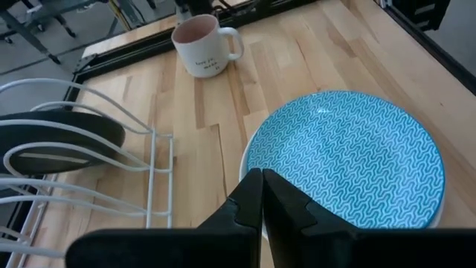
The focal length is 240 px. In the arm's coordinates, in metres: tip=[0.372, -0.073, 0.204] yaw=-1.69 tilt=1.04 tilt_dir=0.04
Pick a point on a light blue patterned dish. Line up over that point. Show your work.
Light blue patterned dish: at (339, 141)
Spot straight below the gripper: (297, 266)
Gap right in the image ≈ 0.076 m
Gap up in the image ≈ 0.140 m
Image right, in the arm's axes = (cos(yaw), sin(yaw)) = (cos(-1.69), sin(-1.69)) = (-0.119, -0.993)
Image up, in the arm's axes = (-sin(yaw), cos(yaw)) = (0.993, -0.119)
Move = gap right * image right + gap up * image up = 0.076 * (-0.119, -0.993) + 0.140 * (0.993, -0.119) = (0.130, -0.092) m
New position = tip + move = (0.372, -0.073) + (0.130, -0.092) = (0.502, -0.165) m
Length of the move = sqrt(0.130^2 + (-0.092)^2) = 0.159 m
Lined up to begin with (within 0.02 m)? 0.159 >= 0.02, so no
